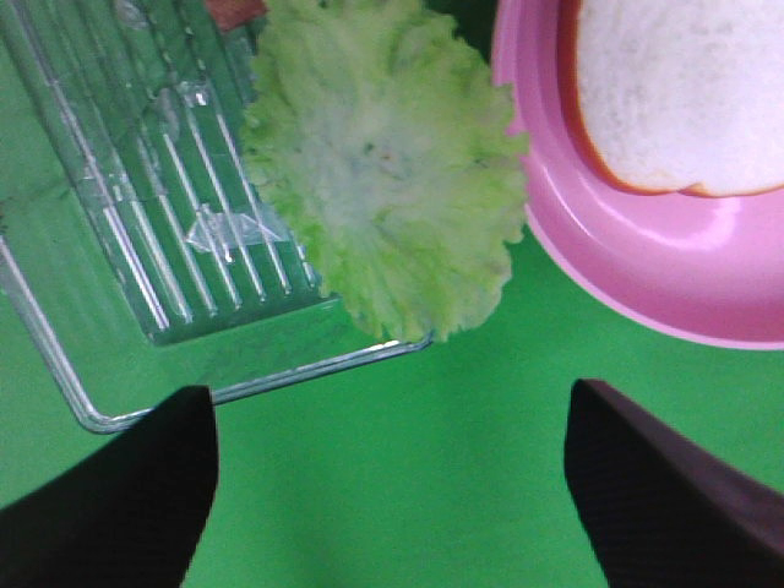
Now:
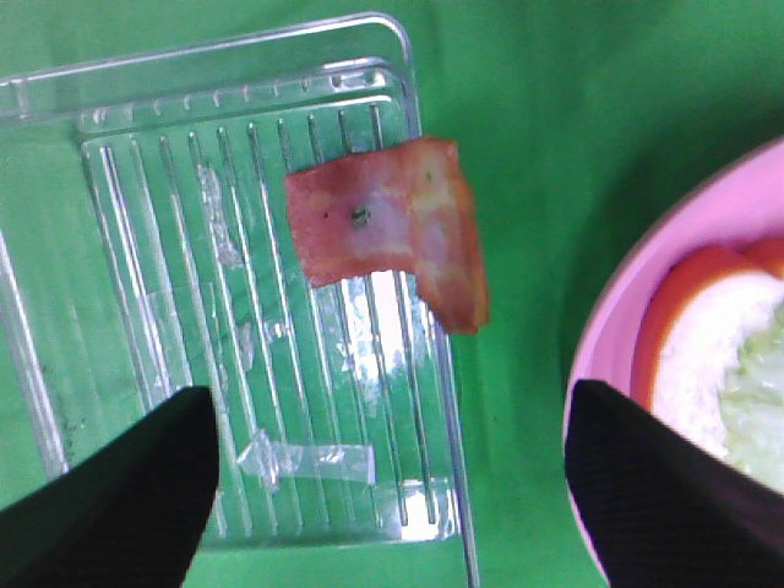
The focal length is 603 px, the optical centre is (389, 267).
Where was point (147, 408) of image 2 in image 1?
[82, 204]
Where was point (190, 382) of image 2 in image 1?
[122, 168]
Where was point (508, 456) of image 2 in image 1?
hidden
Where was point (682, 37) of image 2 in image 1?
out of view
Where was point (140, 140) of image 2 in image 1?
out of view
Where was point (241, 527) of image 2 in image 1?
[206, 309]
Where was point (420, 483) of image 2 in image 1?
hidden
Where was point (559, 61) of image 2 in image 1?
out of view
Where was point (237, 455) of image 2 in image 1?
[184, 234]
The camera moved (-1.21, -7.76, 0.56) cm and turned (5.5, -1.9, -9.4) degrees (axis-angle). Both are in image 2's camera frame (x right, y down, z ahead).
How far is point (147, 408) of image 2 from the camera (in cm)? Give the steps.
Same point in image 1: (82, 204)
Lens distortion: small
Corrected for the turn = (82, 204) rotated by (-5.5, 1.9, 9.4) degrees = (119, 216)
Parallax in y = 216 - 408 = -192 px
Pixels from centre = 216 - 267 = -51 px
Depth = (focal length · move down - pixels from centre · move ahead) / parallax = (603 · (-7.76) - (-51) · 0.56) / (-192) = (-4679.28 - (-28.56)) / (-192) = -4650.72 / (-192) = 24.2 cm
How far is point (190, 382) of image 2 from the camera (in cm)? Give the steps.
Same point in image 1: (122, 168)
Lens distortion: small
Corrected for the turn = (122, 168) rotated by (-5.5, 1.9, 9.4) degrees = (164, 188)
Parallax in y = 188 - 382 = -194 px
Pixels from centre = 188 - 267 = -79 px
Depth = (focal length · move down - pixels from centre · move ahead) / parallax = (603 · (-7.76) - (-79) · 0.56) / (-194) = (-4679.28 - (-44.24)) / (-194) = -4635.04 / (-194) = 23.9 cm
